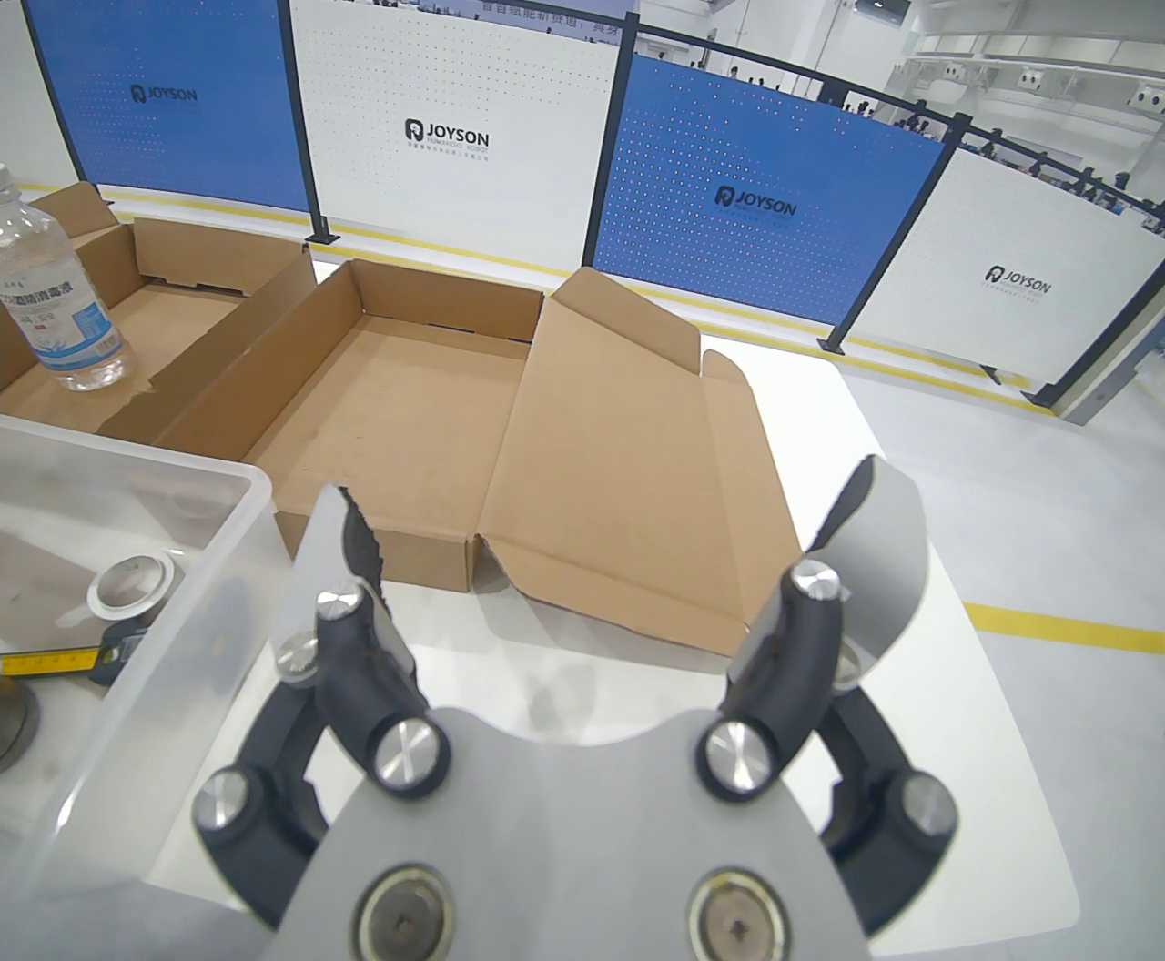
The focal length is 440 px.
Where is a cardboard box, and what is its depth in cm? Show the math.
Position in the image: (616, 475)
Endpoints: (221, 364), (780, 489)
Apparent size = sqrt((780 - 221)**2 + (489 - 364)**2) = 573 px
True size ~ 48.6 cm
Distance = focal length * true size / apparent size = 440 * 48.6 / 573 = 37.3 cm
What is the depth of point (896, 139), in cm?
177.9
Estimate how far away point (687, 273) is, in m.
2.33
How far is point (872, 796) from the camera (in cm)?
6.5
